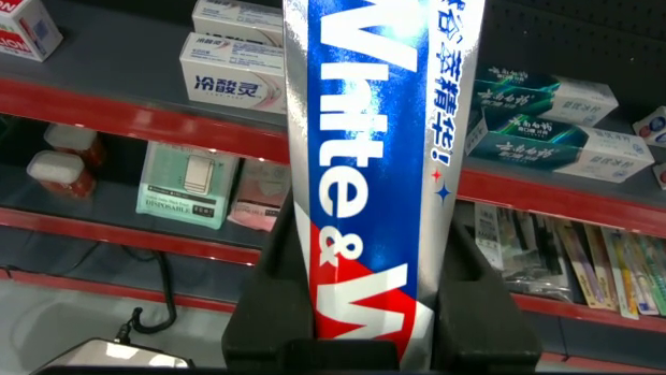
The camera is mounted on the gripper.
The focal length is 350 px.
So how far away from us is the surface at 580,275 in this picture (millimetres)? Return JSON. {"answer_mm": 844}
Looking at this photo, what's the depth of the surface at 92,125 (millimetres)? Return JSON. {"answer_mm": 387}
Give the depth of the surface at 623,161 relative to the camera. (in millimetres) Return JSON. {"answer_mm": 418}
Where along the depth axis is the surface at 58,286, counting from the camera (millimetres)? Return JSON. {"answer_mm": 1029}
